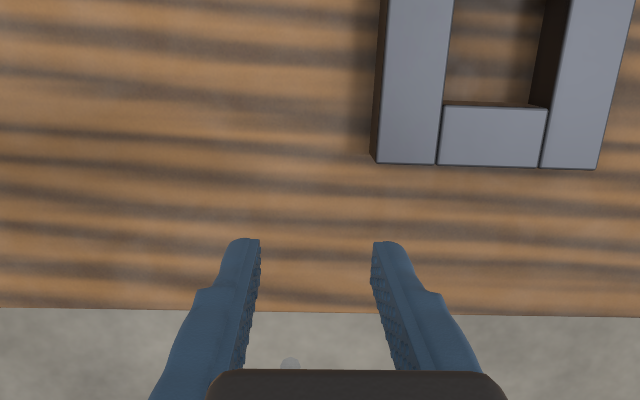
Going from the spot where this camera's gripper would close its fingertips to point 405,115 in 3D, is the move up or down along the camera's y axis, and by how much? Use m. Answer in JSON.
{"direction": "up", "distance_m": 0.069}

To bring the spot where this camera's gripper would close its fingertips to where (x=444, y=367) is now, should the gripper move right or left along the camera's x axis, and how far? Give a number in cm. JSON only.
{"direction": "right", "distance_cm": 2.9}

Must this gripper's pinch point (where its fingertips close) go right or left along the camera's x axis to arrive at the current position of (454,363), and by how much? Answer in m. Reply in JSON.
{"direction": "right", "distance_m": 0.031}

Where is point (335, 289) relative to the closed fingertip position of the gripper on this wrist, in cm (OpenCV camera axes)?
(1.2, 3.9, 14.4)

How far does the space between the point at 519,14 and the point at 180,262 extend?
0.259 meters

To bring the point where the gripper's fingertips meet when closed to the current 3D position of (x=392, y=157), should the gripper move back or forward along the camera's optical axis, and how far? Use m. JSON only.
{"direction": "forward", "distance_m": 0.087}

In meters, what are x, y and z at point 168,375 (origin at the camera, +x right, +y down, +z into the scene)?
(-0.031, 0.036, 0.093)

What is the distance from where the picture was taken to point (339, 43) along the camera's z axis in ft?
0.857

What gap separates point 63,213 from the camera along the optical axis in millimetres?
287

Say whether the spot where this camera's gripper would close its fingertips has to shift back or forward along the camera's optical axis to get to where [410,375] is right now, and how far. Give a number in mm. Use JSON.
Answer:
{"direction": "back", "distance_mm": 119}

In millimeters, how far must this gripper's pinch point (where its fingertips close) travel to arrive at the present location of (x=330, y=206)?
126

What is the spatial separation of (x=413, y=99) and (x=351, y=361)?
3.648 ft

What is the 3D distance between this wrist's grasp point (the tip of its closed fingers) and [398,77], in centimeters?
12.3

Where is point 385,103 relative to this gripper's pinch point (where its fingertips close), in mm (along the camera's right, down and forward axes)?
(37, -75, 78)

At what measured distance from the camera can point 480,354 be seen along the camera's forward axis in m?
1.245

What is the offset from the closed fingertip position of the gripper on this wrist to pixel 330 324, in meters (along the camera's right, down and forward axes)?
(0.029, 0.309, 1.032)

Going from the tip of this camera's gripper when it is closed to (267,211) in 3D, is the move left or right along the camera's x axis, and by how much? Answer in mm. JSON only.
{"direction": "left", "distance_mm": 33}

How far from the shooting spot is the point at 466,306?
319 mm

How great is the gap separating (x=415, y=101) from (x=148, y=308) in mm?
223

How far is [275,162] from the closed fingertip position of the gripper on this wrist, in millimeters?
126
